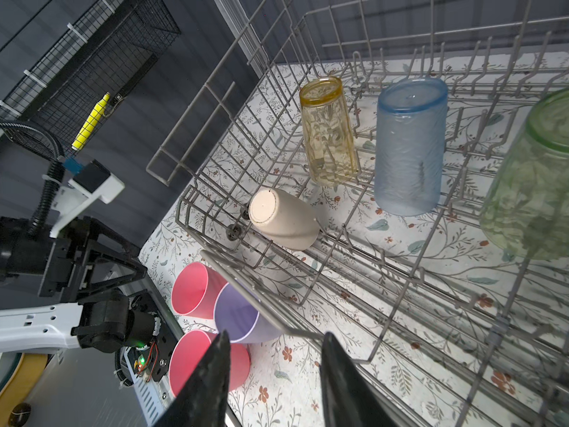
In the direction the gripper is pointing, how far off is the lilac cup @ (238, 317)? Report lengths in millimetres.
I'd say 197 millimetres.
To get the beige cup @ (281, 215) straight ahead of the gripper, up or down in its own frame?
It's down in the gripper's frame.
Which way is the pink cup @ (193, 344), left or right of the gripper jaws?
It's left for the pink cup @ (193, 344).
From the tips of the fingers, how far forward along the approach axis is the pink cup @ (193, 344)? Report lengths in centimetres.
17.5 centimetres forward.
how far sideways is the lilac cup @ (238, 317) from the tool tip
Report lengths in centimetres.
Maybe 6.1 centimetres left.
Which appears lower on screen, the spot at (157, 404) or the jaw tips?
In the photo, the spot at (157, 404) appears lower than the jaw tips.
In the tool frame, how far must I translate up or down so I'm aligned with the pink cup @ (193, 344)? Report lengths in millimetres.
Go 244 millimetres down.
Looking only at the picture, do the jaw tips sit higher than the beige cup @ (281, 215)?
No.
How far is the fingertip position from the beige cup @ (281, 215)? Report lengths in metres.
That's about 0.222 metres.
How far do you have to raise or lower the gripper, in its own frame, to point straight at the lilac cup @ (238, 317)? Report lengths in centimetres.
Go 21.6 centimetres down.
